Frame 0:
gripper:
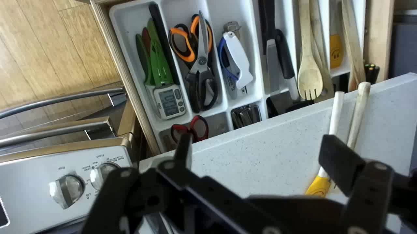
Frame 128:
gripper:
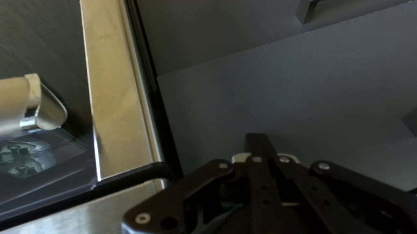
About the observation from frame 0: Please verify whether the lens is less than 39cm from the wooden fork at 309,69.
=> No.
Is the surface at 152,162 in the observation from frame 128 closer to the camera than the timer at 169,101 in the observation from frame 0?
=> Yes.
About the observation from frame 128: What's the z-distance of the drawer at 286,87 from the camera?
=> 19.6cm.
